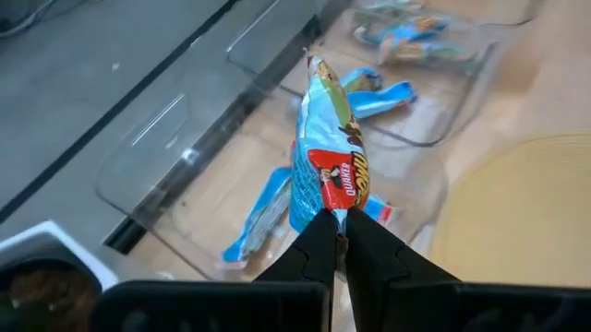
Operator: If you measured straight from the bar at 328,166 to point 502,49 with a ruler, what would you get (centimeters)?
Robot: around 43.4 cm
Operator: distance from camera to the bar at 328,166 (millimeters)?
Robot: around 115 mm
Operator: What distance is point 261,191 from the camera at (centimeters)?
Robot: around 31.8 cm
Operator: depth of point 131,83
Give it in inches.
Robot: around 67.1 in
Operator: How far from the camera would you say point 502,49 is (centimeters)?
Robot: around 41.0 cm
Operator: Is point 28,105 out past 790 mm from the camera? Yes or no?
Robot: yes
